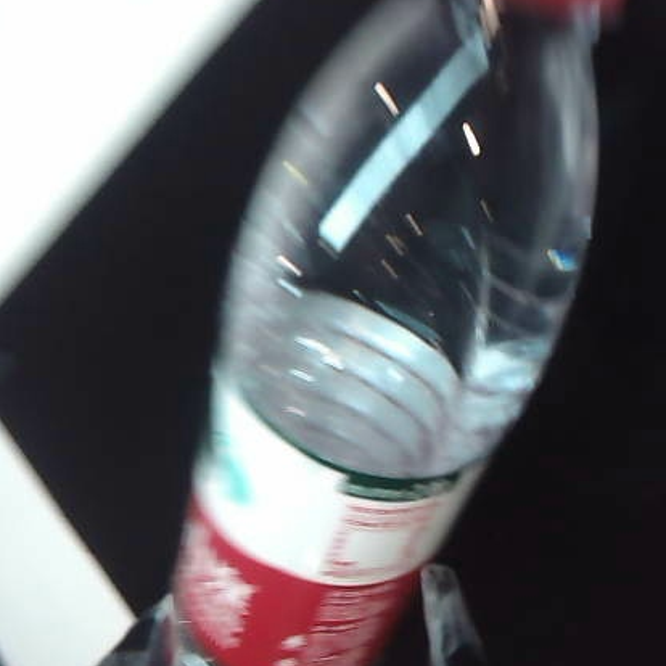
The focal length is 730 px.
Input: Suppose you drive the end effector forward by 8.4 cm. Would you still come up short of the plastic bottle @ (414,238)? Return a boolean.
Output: false
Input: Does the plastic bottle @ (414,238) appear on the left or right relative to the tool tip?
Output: Compared with the jaws, the plastic bottle @ (414,238) is off to the right.
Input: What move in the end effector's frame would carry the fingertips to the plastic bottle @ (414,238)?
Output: Measured from the fingertips in the gripper's frame, the plastic bottle @ (414,238) lies 1.6 cm right, 2.9 cm up and 5.8 cm forward.
